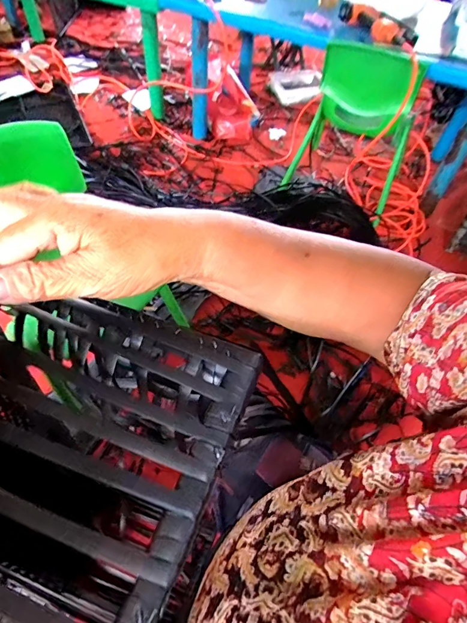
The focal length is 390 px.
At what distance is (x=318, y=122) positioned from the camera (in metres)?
1.432

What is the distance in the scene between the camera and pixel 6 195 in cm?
22.8

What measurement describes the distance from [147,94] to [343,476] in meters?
1.669

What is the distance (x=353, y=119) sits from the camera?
3.956 ft

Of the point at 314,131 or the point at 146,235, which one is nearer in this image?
the point at 146,235

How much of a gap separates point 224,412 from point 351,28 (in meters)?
1.356

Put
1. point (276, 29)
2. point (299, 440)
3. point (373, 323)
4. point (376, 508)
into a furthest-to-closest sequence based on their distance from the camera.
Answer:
1. point (276, 29)
2. point (299, 440)
3. point (373, 323)
4. point (376, 508)

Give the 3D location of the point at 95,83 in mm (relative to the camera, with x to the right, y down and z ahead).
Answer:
(-629, -1040, 1770)

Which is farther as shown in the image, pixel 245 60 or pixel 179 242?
pixel 245 60

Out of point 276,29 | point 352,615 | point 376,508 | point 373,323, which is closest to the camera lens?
point 352,615

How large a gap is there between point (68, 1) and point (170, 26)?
0.533m

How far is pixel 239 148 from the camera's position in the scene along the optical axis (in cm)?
156.1

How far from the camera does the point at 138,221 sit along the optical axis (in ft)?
0.735

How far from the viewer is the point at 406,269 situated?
0.327 metres

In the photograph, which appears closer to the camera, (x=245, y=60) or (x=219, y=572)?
(x=219, y=572)

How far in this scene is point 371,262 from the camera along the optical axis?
31.7cm

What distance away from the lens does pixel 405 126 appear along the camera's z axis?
1.145 metres

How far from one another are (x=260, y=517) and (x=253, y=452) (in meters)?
0.104

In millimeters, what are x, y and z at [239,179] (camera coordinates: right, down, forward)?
(23, -491, 1436)

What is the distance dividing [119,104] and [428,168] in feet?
4.590

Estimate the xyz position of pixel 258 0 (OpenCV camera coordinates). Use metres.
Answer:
(0.083, -1.041, 1.299)

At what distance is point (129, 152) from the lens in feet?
5.024

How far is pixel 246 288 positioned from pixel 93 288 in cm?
10.5
